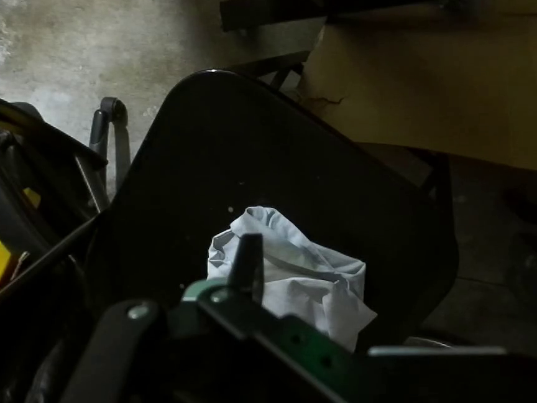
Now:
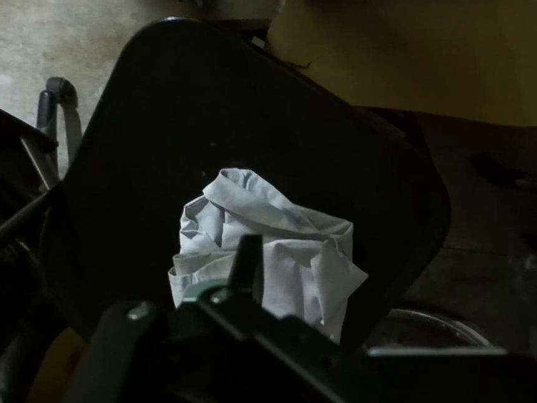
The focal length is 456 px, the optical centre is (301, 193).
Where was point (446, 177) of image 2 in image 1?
[475, 210]
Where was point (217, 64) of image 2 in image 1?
[249, 113]
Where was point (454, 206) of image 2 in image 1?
[481, 239]
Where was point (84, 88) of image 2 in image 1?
[134, 107]
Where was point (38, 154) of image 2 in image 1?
[89, 171]
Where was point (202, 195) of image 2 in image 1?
[229, 229]
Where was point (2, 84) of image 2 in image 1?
[62, 102]
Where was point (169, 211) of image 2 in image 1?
[200, 241]
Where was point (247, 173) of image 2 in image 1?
[271, 211]
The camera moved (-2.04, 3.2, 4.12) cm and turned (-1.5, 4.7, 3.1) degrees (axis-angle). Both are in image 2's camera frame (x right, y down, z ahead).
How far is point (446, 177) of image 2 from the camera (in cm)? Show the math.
Same point in image 1: (475, 210)
Lens distortion: small
Corrected for the turn = (475, 210) rotated by (1.5, -4.7, -3.1) degrees = (434, 190)
Shift in y = 190 - 177 = 13 px
Pixels from centre = 190 - 193 = -3 px
Depth = (focal length · move down - pixels from centre · move ahead) / shift = (456 · 3.2 - (-3) · 4.12) / 13 = (1459.2 - (-12.36)) / 13 = 1471.56 / 13 = 113.2 cm
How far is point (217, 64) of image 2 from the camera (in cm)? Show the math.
Same point in image 1: (249, 113)
Lens distortion: small
Corrected for the turn = (249, 113) rotated by (1.5, -4.7, -3.1) degrees = (206, 103)
Shift in y = 103 - 64 = 39 px
Pixels from centre = 103 - 193 = -90 px
Depth = (focal length · move down - pixels from centre · move ahead) / shift = (456 · 3.2 - (-90) · 4.12) / 39 = (1459.2 - (-370.8)) / 39 = 1830 / 39 = 46.9 cm
